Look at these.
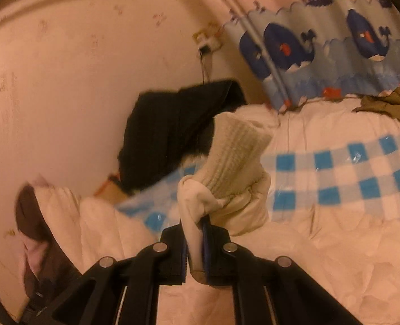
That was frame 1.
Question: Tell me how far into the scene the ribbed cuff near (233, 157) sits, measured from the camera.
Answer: 10.7 cm

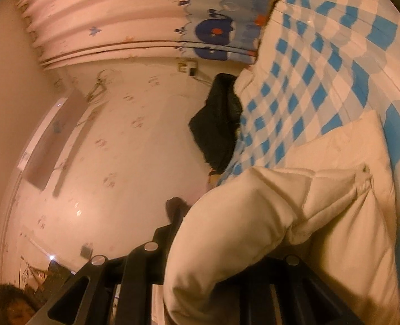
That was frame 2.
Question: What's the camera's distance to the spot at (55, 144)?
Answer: 102.9 cm

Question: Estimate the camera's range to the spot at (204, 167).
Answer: 112.9 cm

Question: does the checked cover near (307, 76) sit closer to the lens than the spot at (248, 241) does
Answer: No

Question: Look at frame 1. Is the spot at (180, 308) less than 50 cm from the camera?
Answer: Yes

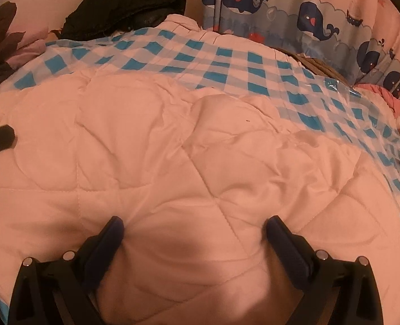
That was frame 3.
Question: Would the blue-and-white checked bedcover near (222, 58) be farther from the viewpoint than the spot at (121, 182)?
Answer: Yes

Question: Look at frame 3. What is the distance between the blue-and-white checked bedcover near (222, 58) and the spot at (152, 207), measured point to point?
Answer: 54.1 cm

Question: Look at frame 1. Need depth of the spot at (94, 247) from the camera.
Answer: 26.7 cm

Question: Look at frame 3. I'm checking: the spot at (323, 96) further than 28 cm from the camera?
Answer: Yes

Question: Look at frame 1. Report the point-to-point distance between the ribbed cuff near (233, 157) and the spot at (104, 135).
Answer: 68.8 cm

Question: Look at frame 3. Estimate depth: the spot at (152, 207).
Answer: 10.7 cm

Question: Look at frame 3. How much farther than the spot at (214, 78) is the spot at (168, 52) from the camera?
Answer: 7.3 cm

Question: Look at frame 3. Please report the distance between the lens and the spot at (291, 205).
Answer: 11.1 cm

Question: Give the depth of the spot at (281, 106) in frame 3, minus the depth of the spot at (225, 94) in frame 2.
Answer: -59.7 cm

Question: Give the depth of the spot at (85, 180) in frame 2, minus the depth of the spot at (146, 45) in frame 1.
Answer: 22.1 cm

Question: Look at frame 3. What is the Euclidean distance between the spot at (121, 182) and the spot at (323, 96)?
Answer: 58.7 cm

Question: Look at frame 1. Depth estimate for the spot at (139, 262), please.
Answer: 6.5 cm

